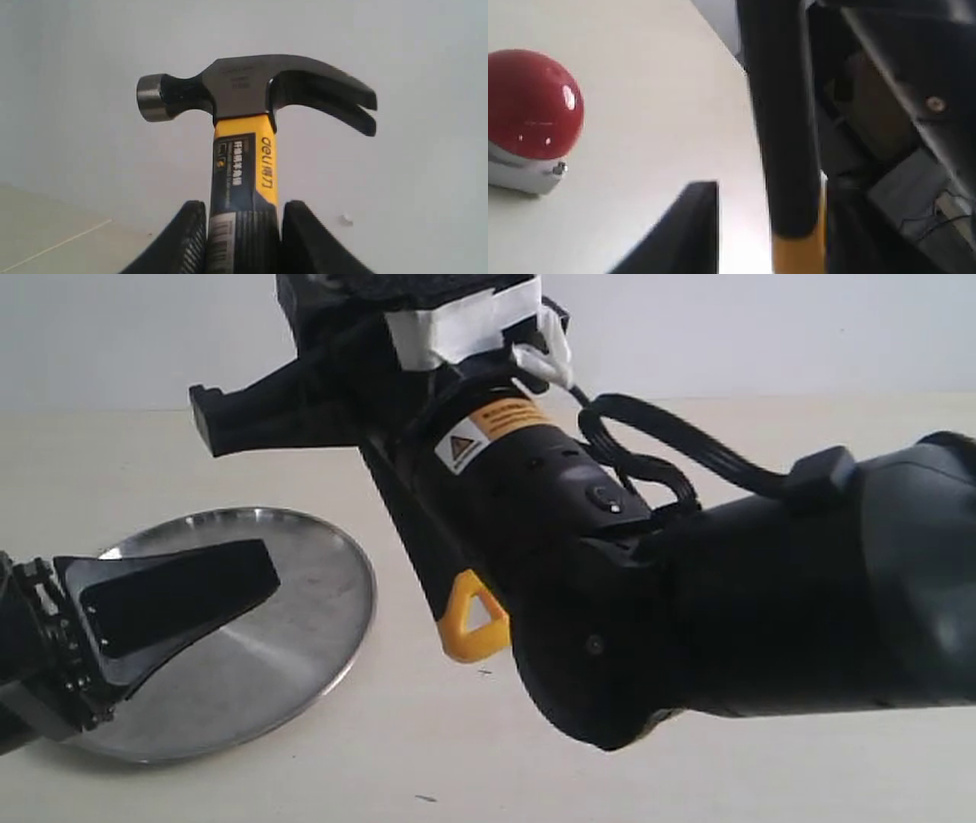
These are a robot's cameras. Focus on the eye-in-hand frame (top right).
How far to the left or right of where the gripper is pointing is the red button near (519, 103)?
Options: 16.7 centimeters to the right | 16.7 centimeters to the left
16.7 centimeters to the left
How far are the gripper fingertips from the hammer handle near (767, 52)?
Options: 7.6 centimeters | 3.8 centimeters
3.8 centimeters
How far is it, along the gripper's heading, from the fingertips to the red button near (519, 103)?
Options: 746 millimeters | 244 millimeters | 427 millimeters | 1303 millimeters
244 millimeters
